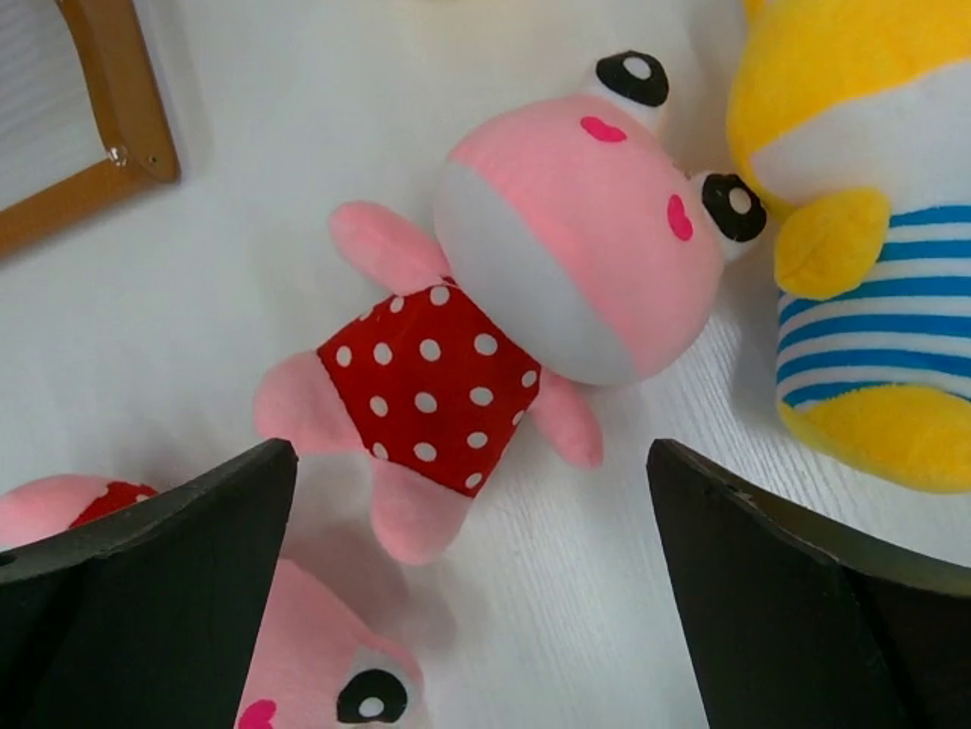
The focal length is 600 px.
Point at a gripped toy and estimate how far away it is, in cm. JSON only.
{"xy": [568, 269], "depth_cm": 18.3}
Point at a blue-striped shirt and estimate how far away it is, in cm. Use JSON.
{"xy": [898, 330], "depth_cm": 17.8}
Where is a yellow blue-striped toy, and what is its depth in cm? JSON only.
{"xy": [851, 102], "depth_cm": 17.3}
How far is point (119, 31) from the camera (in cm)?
30.6
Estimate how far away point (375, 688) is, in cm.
23.4
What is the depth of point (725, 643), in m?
0.103
